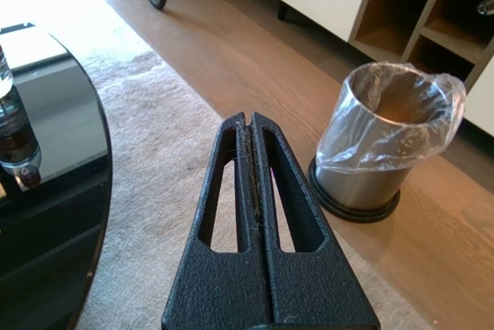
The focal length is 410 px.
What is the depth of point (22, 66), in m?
0.583
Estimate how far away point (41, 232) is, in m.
0.407
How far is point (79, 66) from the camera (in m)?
0.590
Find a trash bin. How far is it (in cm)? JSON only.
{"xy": [385, 136], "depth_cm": 75.6}
